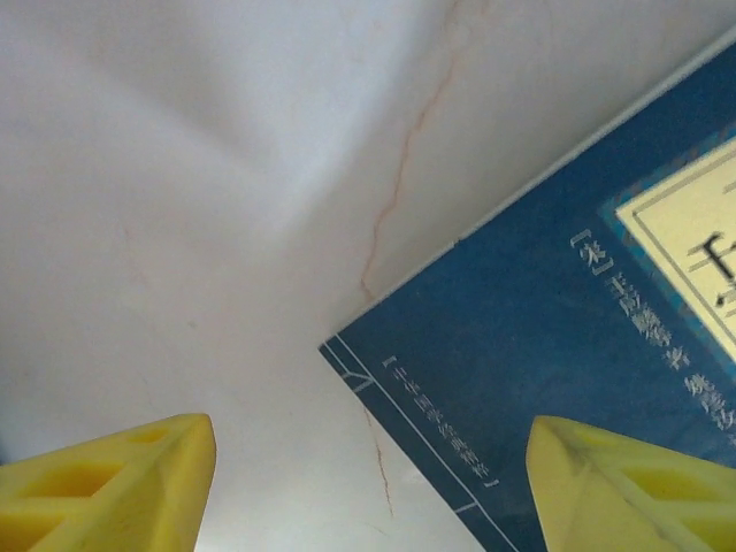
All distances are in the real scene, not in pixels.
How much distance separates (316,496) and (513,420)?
0.087 meters

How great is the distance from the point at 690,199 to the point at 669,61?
3.1 cm

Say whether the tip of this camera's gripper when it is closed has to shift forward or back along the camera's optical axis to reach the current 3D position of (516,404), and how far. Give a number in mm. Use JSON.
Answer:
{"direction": "forward", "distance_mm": 25}

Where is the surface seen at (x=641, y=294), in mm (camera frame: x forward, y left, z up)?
(98, -61, -5)

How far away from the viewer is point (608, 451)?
7.4cm

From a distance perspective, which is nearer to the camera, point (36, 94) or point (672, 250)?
point (672, 250)

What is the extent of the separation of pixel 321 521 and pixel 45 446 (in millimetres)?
152

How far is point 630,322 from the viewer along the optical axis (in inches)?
3.98

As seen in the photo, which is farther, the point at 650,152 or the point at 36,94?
the point at 36,94

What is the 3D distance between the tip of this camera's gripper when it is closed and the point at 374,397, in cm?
4.2

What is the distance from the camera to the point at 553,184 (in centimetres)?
9.8

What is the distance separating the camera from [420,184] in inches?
4.76

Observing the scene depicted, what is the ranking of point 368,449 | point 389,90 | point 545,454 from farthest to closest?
point 368,449 → point 389,90 → point 545,454

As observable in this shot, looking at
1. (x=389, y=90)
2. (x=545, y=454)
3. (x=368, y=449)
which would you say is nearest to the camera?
(x=545, y=454)

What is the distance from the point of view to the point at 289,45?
0.122 metres

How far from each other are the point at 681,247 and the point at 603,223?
0.051 ft

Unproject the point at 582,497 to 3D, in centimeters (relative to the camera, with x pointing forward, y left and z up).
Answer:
(7.2, -3.5, -3.6)

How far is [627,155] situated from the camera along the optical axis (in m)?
0.090

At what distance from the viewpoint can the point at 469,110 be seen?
4.38 inches

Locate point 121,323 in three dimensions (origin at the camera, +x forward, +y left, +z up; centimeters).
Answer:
(17.7, 9.6, -2.0)

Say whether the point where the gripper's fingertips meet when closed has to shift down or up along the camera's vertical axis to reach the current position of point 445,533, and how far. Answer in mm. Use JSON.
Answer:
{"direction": "down", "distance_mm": 54}

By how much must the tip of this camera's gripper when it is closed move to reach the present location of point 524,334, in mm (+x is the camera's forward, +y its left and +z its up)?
(18, -38, 19)

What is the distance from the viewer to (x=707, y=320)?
9.5 centimetres

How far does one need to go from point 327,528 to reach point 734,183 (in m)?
0.167

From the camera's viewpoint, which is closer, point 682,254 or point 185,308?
point 682,254

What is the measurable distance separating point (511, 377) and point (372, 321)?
0.040 m

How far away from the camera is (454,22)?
0.106m
